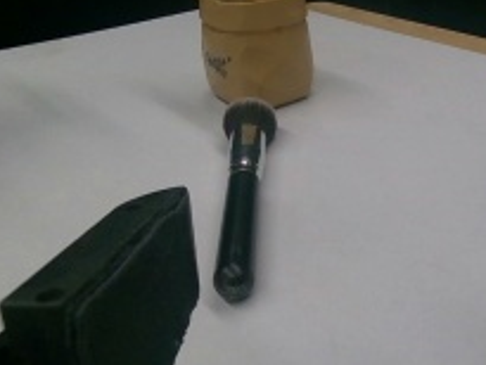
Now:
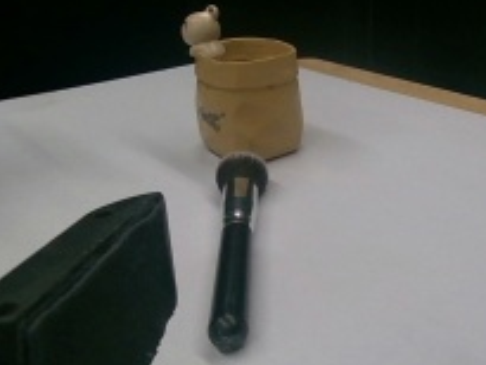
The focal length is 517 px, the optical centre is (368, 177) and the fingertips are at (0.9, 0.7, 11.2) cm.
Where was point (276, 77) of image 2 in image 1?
[283, 18]
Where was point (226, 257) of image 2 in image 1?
[232, 206]
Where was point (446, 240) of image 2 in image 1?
[459, 189]
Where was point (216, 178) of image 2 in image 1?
[223, 126]
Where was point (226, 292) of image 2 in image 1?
[232, 242]
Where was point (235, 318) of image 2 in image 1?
[241, 269]
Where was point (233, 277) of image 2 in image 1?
[239, 227]
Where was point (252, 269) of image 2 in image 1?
[259, 218]
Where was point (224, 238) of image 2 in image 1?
[230, 186]
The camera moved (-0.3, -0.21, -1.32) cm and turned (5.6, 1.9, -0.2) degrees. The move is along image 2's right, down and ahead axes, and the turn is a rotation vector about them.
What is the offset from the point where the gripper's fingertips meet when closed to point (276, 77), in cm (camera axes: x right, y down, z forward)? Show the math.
In image 1: (283, 18)
Lens distortion: small
Corrected for the turn = (283, 18) rotated by (-5.6, -1.9, 0.2) degrees = (268, 71)
Disparity in x = 268 − 276 = -8 px, too small to triangulate
Depth by eye ≈ 35.7 cm
Right of the camera = (x − centre x) × depth / focal length = (276 − 368) × 35.7 / 517 = -6.4 cm
Down from the camera = (y − centre y) × depth / focal length = (77 − 177) × 35.7 / 517 = -6.9 cm
Offset = (right, down, depth) − fingertips = (-6.4, -6.9, 35.7) − (0.9, 0.7, 11.2) = (-7.3, -7.6, 24.5) cm
Is that point where the fingertips would close? no
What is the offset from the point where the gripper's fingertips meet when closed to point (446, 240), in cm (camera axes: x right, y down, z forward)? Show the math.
In image 1: (459, 189)
Lens distortion: small
Corrected for the turn = (459, 189) rotated by (-5.6, -1.9, 0.2) degrees = (442, 240)
Disparity in x = 442 − 446 = -4 px, too small to triangulate
Depth by eye ≈ 28.9 cm
Right of the camera = (x − centre x) × depth / focal length = (446 − 368) × 28.9 / 517 = 4.4 cm
Down from the camera = (y − centre y) × depth / focal length = (240 − 177) × 28.9 / 517 = 3.5 cm
Offset = (right, down, depth) − fingertips = (4.4, 3.5, 28.9) − (0.9, 0.7, 11.2) = (3.5, 2.8, 17.7) cm
Is that point where the fingertips would close? no
